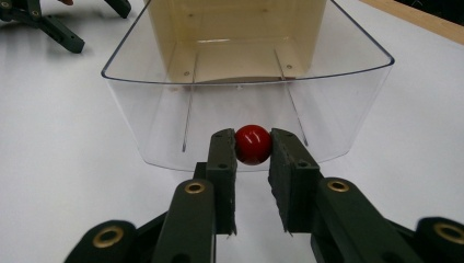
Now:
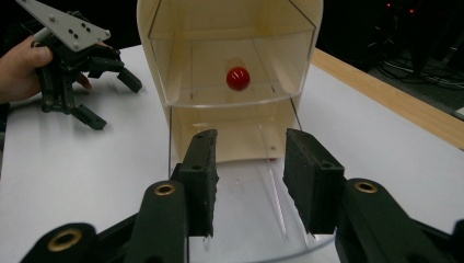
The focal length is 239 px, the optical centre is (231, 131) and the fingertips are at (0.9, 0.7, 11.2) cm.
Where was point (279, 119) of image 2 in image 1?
[297, 40]
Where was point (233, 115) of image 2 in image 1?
[240, 33]
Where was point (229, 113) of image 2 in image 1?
[235, 30]
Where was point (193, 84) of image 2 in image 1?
out of view
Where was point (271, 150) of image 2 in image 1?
[288, 68]
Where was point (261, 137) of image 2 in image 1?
[274, 56]
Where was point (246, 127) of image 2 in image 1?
[256, 45]
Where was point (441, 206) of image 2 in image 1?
out of view
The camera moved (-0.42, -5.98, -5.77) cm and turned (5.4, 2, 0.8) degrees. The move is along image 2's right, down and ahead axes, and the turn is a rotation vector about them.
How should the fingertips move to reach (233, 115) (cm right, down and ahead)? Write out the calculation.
Same point in image 1: (240, 33)
Lens distortion: small
Corrected for the turn = (240, 33) rotated by (-5.4, -2, -0.8) degrees = (230, 58)
Parallax in y = 58 - 115 = -57 px
Pixels from centre = 58 - 131 = -73 px
Depth = (focal length · move down - pixels from centre · move ahead) / parallax = (239 · (-5.98) - (-73) · (-5.77)) / (-57) = (-1429.22 - 421.21) / (-57) = -1850.43 / (-57) = 32.5 cm
Right of the camera = (x - centre x) · depth / focal length = (233 - 231) · 32.5 / 239 = 0.3 cm
Down from the camera = (y - centre y) · depth / focal length = (115 - 131) · 32.5 / 239 = -2.2 cm
Offset = (right, down, depth) - fingertips = (0.3, -2.2, 32.5) - (0.9, 0.7, 11.2) = (-0.6, -2.9, 21.3) cm
Is that point where the fingertips would close? no
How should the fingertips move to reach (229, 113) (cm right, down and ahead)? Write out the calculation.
Same point in image 1: (235, 30)
Lens distortion: small
Corrected for the turn = (235, 30) rotated by (-5.4, -2, -0.8) degrees = (225, 56)
Parallax in y = 56 - 113 = -57 px
Pixels from centre = 56 - 131 = -75 px
Depth = (focal length · move down - pixels from centre · move ahead) / parallax = (239 · (-5.98) - (-75) · (-5.77)) / (-57) = (-1429.22 - 432.75) / (-57) = -1861.97 / (-57) = 32.7 cm
Right of the camera = (x - centre x) · depth / focal length = (229 - 231) · 32.7 / 239 = -0.3 cm
Down from the camera = (y - centre y) · depth / focal length = (113 - 131) · 32.7 / 239 = -2.5 cm
Offset = (right, down, depth) - fingertips = (-0.3, -2.5, 32.7) - (0.9, 0.7, 11.2) = (-1.2, -3.2, 21.5) cm
Is that point where the fingertips would close? no
